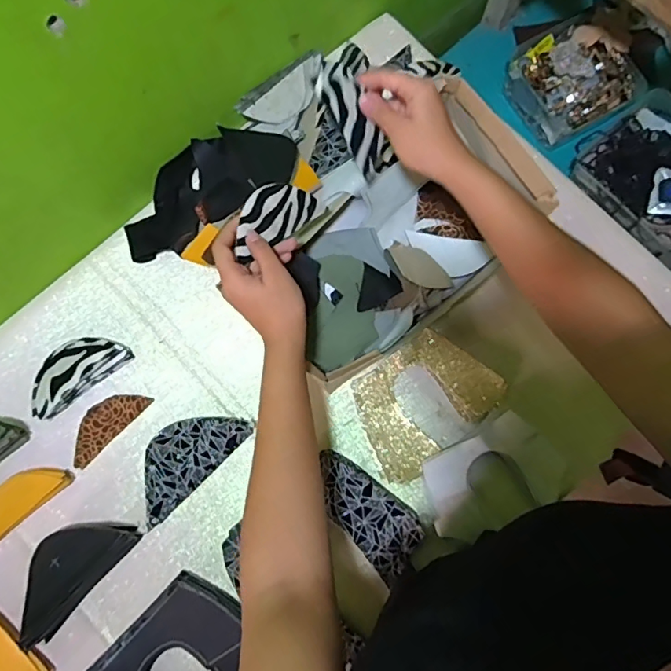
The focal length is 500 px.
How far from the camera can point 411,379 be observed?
0.602 m

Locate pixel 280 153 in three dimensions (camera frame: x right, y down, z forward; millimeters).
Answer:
(-66, -218, 604)

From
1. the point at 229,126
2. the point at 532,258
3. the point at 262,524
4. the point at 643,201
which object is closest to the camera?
the point at 262,524

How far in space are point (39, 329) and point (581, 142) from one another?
32.58 inches

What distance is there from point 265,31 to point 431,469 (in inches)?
20.62

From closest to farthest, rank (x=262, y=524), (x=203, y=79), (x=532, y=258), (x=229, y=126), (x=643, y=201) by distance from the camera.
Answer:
(x=262, y=524), (x=532, y=258), (x=203, y=79), (x=229, y=126), (x=643, y=201)

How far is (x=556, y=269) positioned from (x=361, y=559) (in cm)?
37.2

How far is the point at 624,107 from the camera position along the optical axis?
784 mm

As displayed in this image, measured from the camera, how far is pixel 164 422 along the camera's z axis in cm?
58.7

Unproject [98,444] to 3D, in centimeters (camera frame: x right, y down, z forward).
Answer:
(-27.6, 12.7, 58.6)

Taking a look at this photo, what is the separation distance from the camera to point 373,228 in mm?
601

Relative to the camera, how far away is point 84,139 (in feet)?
1.591

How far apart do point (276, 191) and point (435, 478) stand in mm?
355

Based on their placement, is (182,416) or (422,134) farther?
(182,416)

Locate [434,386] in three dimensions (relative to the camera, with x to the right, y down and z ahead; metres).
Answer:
(0.118, 0.062, 0.602)

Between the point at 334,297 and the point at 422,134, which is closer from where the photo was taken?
the point at 422,134

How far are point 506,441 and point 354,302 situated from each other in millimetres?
237

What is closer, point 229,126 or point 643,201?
point 229,126

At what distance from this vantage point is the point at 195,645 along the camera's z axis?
52.3 centimetres

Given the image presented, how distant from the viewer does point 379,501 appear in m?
0.557

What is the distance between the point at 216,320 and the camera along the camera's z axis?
62.1 cm

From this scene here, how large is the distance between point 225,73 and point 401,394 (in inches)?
16.50

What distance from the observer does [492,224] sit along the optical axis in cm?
44.1
